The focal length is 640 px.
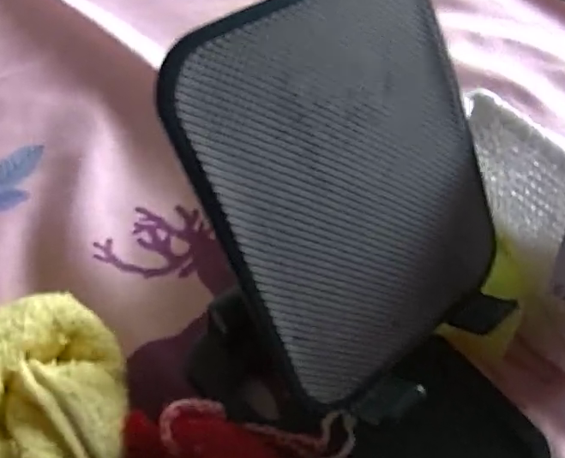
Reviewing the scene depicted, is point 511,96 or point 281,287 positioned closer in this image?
point 281,287

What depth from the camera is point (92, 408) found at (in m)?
0.151

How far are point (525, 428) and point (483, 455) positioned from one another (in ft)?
0.056

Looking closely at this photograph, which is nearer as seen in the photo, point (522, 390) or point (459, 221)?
point (459, 221)

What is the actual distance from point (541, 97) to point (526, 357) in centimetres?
14.8

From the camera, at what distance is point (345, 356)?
13.2 centimetres

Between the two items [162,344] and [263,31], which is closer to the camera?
[263,31]

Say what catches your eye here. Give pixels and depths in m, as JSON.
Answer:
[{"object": "yellow cloth", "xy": [11, 441], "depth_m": 0.142}, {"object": "black phone stand", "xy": [333, 179], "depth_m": 0.124}]

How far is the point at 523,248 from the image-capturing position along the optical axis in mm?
172

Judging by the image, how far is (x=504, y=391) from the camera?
0.192 metres

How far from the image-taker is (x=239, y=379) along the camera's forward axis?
0.613 ft

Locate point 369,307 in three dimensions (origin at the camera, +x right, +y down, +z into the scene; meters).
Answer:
(0.019, 0.016, 0.134)

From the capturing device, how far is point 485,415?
0.181 m

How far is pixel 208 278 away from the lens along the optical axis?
21.8 centimetres

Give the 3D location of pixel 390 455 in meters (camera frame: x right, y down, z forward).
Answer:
(0.032, 0.064, 0.172)

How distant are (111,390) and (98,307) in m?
0.050

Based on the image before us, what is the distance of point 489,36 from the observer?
0.320 metres

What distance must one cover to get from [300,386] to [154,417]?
7.2cm
